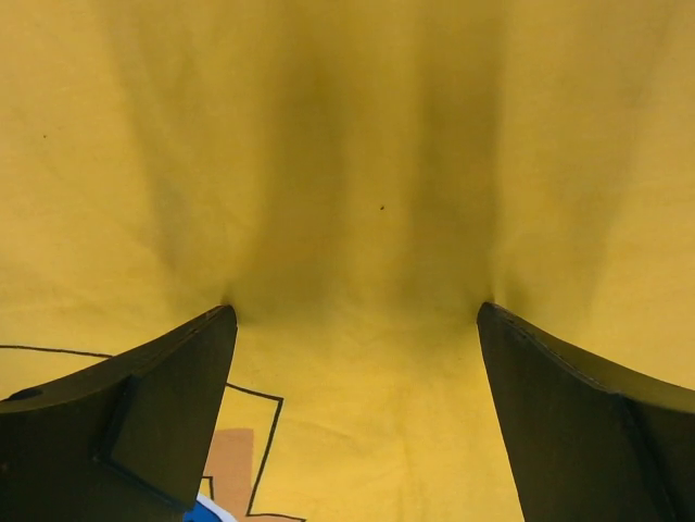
In camera coordinates, the surface at (594, 23) has a depth of 102 mm.
In camera coordinates, the surface at (124, 189) has a depth of 130 mm.
In camera coordinates, the surface at (637, 435) has a depth of 65 mm.
In camera coordinates, the surface at (552, 197) has a depth of 124 mm.
In camera coordinates, the surface at (99, 133) has a depth of 122 mm.
In camera coordinates, the surface at (323, 351) has a depth of 159 mm.
